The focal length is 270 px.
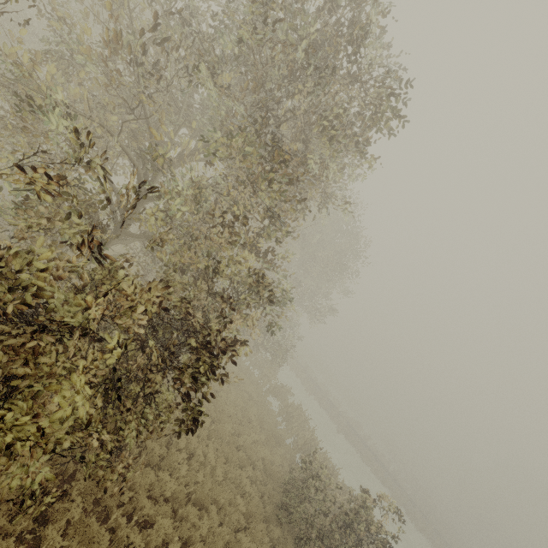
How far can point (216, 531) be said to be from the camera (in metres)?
8.52

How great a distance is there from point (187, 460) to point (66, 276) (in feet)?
32.1

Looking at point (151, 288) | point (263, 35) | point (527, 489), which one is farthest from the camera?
point (527, 489)

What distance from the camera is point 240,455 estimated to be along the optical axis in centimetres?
1230

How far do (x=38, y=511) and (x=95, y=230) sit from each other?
18.5ft

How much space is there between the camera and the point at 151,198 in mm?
7859

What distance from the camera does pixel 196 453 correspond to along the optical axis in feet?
33.5

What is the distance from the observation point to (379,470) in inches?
1294

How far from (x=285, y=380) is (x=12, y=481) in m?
32.7

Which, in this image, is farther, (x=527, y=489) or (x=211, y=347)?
(x=527, y=489)

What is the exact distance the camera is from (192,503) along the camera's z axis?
8.89m

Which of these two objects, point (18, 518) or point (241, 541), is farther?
point (241, 541)

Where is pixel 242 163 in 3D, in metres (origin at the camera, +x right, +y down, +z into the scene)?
(-0.54, -1.90, 4.70)

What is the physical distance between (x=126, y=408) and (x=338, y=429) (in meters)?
35.0

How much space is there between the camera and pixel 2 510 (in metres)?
4.86

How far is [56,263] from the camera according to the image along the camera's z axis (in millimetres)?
3383

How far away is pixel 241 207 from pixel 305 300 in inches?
785

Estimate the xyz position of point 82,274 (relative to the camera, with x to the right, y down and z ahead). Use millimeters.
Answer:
(-1805, 4, 2584)

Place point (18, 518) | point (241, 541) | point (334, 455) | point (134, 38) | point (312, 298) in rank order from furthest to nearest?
point (334, 455) > point (312, 298) > point (241, 541) > point (134, 38) > point (18, 518)

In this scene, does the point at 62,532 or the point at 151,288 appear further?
the point at 62,532
